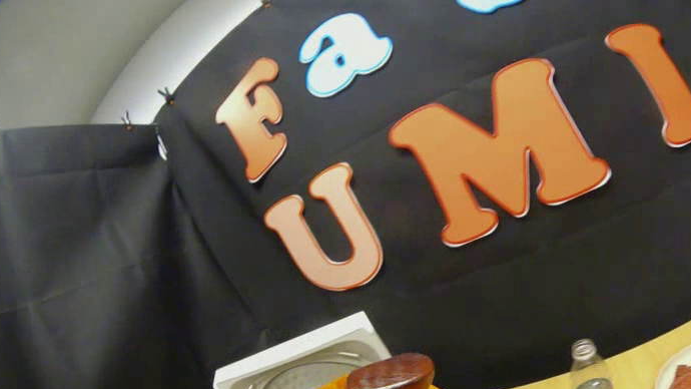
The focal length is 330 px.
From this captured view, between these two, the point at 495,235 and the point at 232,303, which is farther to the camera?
the point at 232,303

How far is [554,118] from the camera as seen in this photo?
465 millimetres

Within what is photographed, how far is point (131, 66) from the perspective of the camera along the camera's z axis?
1264 mm

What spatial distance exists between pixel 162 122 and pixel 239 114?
0.52 m

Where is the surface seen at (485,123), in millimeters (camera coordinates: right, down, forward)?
(251, -153, 535)

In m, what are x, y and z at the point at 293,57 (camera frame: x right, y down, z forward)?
(-0.140, -0.409, 0.765)

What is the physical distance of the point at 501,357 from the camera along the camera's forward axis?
1.762 ft

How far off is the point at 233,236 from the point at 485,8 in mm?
1029

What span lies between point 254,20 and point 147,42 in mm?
876

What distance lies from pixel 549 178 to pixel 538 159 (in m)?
0.04

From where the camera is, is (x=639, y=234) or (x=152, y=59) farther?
(x=152, y=59)

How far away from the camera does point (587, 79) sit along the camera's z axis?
1.385 ft

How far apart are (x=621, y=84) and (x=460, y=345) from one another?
2.270 feet

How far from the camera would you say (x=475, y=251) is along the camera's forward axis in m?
0.57

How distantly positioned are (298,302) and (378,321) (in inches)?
13.91

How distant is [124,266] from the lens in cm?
76.7

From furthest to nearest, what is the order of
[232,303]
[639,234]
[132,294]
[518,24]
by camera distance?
[232,303] → [132,294] → [518,24] → [639,234]

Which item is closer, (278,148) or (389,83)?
(389,83)

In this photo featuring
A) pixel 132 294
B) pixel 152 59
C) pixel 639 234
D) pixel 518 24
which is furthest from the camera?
pixel 152 59

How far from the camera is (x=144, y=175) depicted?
1034 mm

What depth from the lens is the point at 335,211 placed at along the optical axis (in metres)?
0.73

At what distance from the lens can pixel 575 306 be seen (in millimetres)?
457

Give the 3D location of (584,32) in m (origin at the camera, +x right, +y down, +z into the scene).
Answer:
(0.437, -0.377, 0.408)
